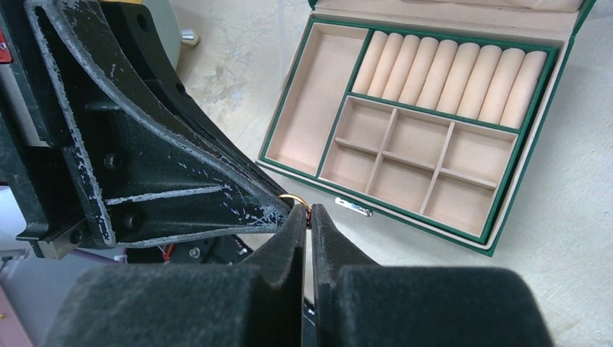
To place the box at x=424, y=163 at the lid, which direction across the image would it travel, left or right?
Right.
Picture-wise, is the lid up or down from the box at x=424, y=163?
Up.
